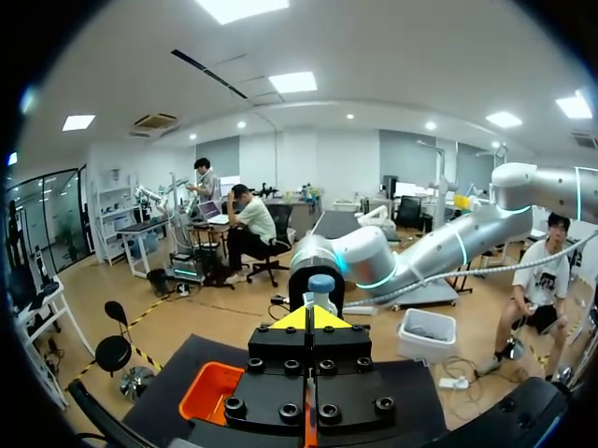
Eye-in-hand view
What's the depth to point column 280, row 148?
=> Roughly 189.8 inches from the viewpoint.
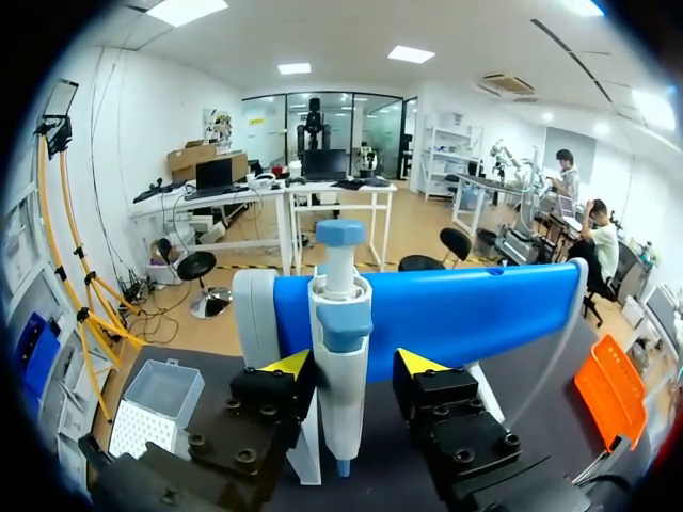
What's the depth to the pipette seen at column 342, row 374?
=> Roughly 3.5 inches from the viewpoint.
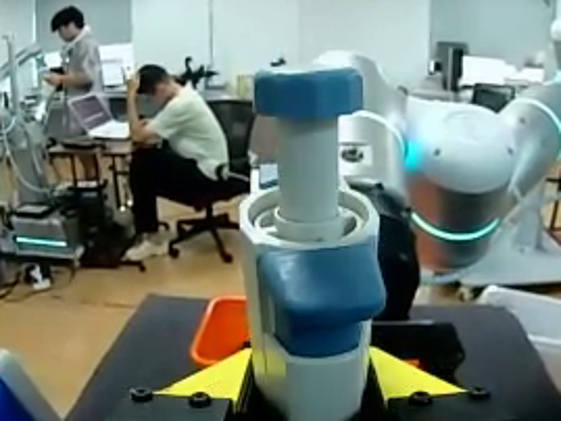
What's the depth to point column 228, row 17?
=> Roughly 187.9 inches from the viewpoint.
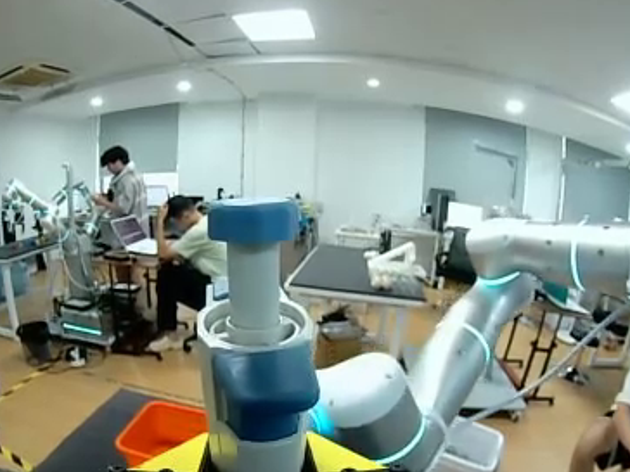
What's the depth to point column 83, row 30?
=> Roughly 88.4 inches from the viewpoint.
